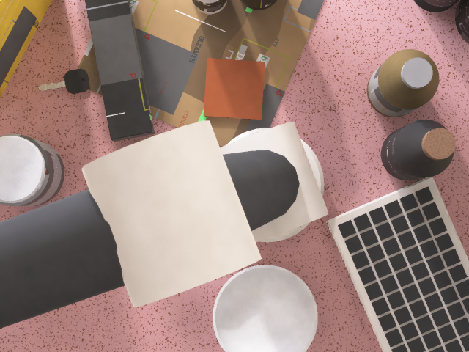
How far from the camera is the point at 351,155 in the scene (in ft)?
4.73

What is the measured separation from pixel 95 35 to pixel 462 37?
415 millimetres

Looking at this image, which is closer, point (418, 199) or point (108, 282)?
point (108, 282)

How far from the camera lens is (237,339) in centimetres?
142.8

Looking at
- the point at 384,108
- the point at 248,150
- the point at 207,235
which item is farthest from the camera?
the point at 384,108

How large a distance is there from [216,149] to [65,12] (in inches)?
24.04

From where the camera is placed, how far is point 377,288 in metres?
1.42

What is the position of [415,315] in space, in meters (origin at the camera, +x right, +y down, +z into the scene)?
(0.204, 0.157, 1.421)

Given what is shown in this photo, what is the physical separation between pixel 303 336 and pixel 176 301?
5.91 inches

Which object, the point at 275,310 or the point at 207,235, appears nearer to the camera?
the point at 207,235

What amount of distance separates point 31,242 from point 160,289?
107 mm

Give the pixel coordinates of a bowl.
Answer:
[264,312]

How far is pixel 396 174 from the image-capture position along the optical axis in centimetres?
139.9

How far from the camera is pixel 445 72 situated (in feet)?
4.74

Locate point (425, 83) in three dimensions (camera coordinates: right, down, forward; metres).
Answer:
(0.190, -0.091, 1.256)

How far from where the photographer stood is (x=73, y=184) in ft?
4.73

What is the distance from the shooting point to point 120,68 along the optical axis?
1405 mm

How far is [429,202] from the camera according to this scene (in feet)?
4.68
